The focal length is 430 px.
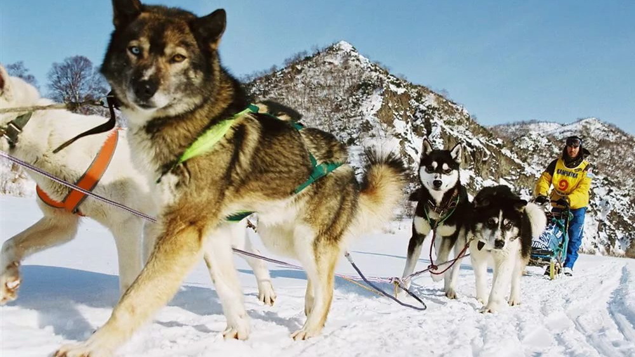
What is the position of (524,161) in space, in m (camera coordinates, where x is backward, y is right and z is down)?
(-37.88, 18.15, -1.50)

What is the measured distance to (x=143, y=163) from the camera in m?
2.30

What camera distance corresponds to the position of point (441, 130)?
102 feet

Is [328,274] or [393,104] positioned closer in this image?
[328,274]

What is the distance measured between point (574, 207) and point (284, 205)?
6.54m

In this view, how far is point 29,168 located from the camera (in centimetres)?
265

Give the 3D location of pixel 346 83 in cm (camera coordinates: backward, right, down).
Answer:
(-3606, 241, -794)

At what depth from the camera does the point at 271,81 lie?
38875mm

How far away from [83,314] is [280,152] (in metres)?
1.66

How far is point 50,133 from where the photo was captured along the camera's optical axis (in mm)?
2822

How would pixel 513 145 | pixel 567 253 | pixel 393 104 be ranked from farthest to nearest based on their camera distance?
pixel 513 145, pixel 393 104, pixel 567 253

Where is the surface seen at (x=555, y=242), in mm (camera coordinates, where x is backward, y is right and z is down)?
(-7617, 4197, 1129)

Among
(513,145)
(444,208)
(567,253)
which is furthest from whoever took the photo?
(513,145)

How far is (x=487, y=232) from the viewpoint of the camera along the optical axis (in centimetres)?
465

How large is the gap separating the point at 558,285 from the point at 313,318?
181 inches

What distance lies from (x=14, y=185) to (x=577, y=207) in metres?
14.6

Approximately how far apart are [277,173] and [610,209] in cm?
4100

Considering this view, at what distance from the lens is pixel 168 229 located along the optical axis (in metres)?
2.25

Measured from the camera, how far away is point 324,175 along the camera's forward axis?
3.03 meters

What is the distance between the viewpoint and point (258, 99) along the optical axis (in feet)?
9.84

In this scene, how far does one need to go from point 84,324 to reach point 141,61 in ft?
5.41

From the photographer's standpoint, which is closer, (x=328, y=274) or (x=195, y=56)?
(x=195, y=56)

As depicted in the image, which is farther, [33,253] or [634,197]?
[634,197]
